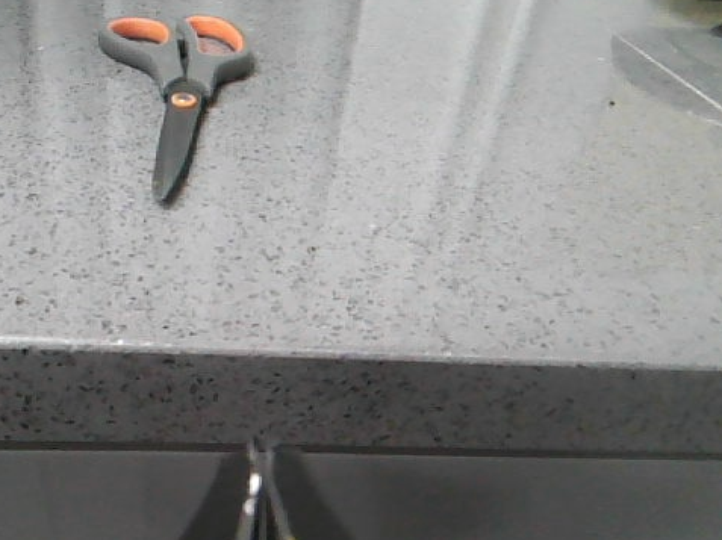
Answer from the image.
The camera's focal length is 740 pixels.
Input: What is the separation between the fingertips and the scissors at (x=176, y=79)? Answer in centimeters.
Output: 26.9cm
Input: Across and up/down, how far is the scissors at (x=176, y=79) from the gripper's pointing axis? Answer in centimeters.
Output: 3.8cm to the left / 4.7cm up
